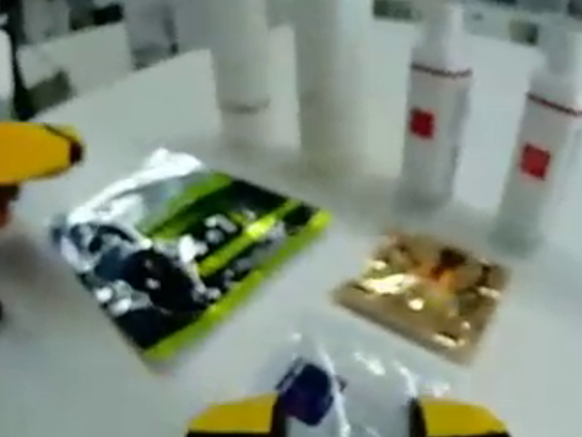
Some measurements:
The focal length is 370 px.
[request] What's the camera depth reading for pixel (x=138, y=78)?
[reply] 546 mm
[request] What's the camera depth reading for pixel (x=556, y=421)?
[reply] 97 mm
[request] What's the camera depth reading for pixel (x=227, y=176)?
[reply] 247 mm
[request] What's the camera depth reading for pixel (x=531, y=340)?
[reply] 128 mm
[request] What's the camera depth reading for pixel (x=508, y=25)?
[reply] 1697 mm
[request] What's the camera depth reading for pixel (x=568, y=326)?
[reply] 129 mm
